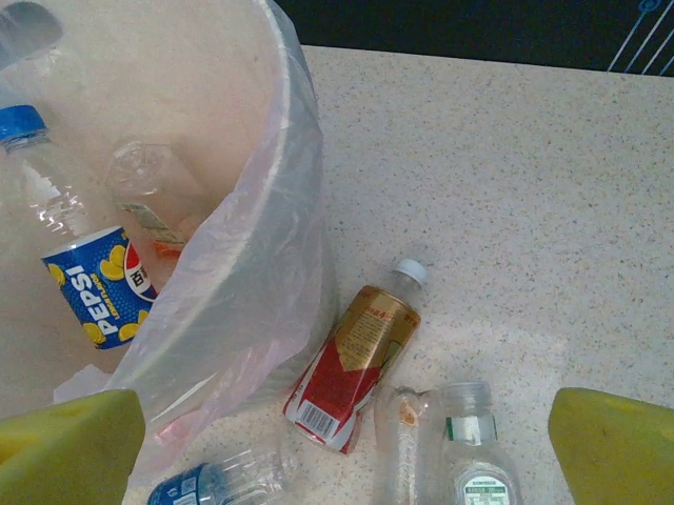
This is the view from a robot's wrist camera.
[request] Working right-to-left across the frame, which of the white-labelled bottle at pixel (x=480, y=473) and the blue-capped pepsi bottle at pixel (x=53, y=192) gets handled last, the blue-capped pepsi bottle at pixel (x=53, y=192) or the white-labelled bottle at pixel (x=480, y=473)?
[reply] the blue-capped pepsi bottle
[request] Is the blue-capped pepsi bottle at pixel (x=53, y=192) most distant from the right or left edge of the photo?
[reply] right
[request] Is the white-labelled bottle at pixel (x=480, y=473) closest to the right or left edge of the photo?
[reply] right
